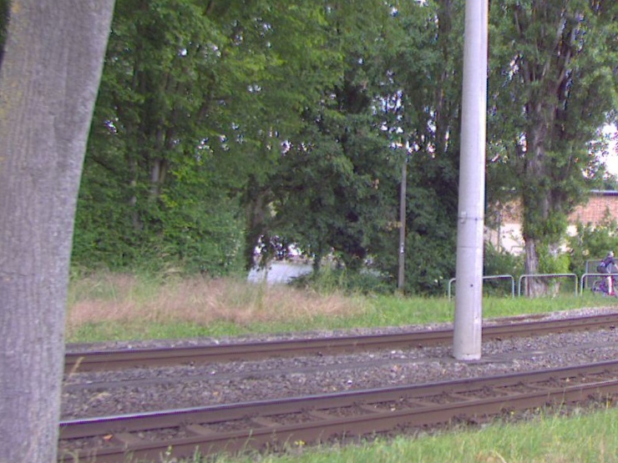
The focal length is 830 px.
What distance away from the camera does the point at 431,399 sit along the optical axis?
8771mm

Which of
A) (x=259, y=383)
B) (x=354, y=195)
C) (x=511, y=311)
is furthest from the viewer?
(x=354, y=195)

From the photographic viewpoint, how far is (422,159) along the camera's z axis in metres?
30.3

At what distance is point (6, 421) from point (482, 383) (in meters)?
5.21

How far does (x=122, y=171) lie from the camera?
61.7 feet

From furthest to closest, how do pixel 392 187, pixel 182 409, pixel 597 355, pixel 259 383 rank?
pixel 392 187, pixel 597 355, pixel 259 383, pixel 182 409

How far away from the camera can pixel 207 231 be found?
65.9 ft

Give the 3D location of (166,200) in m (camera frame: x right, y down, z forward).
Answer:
(-3.12, -0.65, 19.12)

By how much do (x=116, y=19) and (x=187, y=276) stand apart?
16.5 m

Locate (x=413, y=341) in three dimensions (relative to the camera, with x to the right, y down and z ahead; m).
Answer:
(1.67, 1.70, 13.06)

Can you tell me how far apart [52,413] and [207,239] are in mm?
12341

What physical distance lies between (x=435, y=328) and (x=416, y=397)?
6.87 meters

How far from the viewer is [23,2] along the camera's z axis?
304 centimetres

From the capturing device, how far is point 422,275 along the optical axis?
95.5 ft

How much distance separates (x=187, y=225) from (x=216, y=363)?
9.76 m

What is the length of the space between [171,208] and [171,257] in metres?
1.08

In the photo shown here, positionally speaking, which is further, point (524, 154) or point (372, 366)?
point (524, 154)

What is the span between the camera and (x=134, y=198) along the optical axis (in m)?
18.9

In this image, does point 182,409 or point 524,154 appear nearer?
point 182,409

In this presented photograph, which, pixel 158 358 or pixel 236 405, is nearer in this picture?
pixel 236 405

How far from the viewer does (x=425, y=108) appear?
33.9m

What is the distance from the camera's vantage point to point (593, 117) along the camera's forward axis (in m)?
25.9

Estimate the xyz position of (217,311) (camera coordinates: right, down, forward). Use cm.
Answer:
(-166, 143, 1560)
